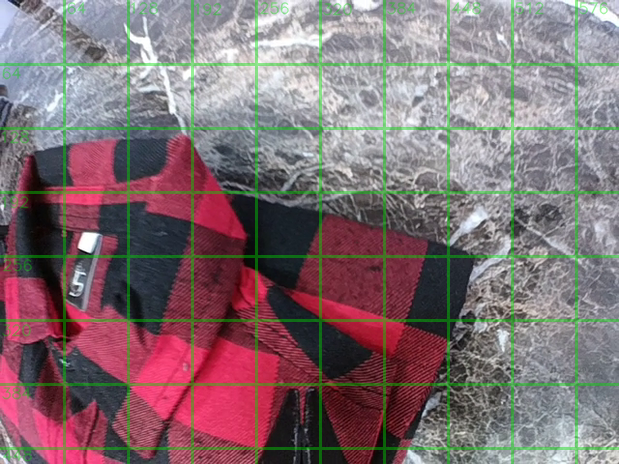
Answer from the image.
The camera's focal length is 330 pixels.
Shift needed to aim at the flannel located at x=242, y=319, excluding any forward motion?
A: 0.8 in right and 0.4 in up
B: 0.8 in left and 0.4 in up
B
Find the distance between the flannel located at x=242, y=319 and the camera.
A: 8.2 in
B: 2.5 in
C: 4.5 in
C
